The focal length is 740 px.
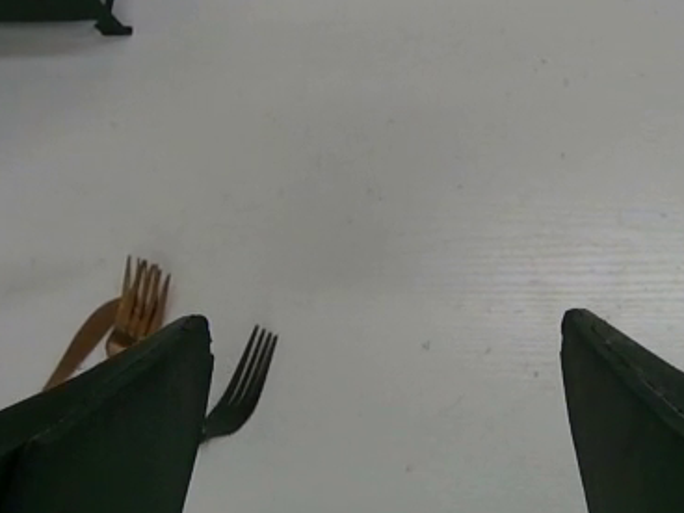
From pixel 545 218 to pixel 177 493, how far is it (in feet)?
0.999

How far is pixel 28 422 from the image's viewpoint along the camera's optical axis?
0.095 m

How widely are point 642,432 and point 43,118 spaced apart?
45.7 cm

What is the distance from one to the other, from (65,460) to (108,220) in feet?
1.229

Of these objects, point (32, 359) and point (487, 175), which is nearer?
point (487, 175)

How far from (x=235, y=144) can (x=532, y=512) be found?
0.263 metres

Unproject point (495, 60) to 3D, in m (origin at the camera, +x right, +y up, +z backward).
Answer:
(0.090, 0.115, -0.421)

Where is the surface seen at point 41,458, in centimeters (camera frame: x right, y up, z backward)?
(-3.3, -2.2, -8.6)

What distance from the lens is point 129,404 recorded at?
0.109 metres

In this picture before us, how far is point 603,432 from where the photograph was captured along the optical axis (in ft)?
0.374

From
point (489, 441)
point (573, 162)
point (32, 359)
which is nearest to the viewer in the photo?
point (489, 441)

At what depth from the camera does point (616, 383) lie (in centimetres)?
10.5

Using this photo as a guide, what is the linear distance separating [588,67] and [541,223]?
0.098 metres

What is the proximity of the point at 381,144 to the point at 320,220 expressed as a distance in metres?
0.057

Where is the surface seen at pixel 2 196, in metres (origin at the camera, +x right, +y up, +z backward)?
(-0.207, 0.037, -0.467)

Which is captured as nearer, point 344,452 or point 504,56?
point 344,452

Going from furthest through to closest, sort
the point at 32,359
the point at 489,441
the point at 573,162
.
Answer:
the point at 32,359, the point at 573,162, the point at 489,441

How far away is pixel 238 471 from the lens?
0.396 metres

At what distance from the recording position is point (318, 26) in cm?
45.0

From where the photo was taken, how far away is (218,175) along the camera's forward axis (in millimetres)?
440

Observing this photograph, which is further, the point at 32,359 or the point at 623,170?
the point at 32,359

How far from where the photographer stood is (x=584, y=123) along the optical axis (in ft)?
1.315

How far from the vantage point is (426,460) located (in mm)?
377
